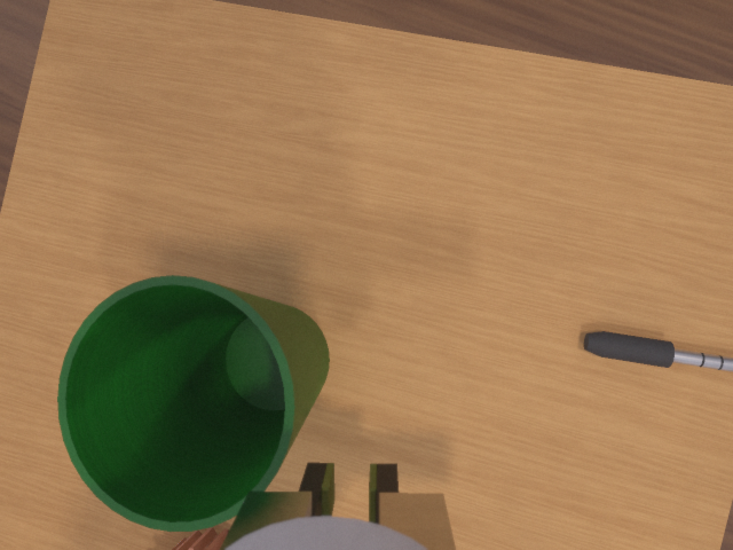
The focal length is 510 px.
Q1. From the camera, how far is the cup near <187, 398> (m)?
A1. 0.224 m

Q2. From the camera, how far is the surface at <584, 39> (m)?
A2. 0.241 m

Q3. From the camera, how far is the surface at <41, 84> (m)?
A3. 0.285 m

